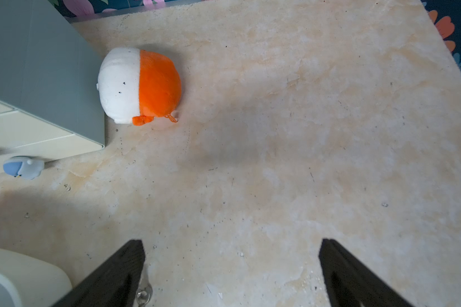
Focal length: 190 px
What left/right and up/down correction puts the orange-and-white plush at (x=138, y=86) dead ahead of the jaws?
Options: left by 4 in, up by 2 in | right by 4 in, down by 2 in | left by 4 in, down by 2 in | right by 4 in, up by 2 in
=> left by 4 in, up by 2 in
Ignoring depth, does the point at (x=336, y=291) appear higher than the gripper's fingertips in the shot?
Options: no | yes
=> no
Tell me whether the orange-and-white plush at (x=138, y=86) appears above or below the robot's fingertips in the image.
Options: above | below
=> above
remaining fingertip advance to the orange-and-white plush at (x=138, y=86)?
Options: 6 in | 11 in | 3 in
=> 6 in
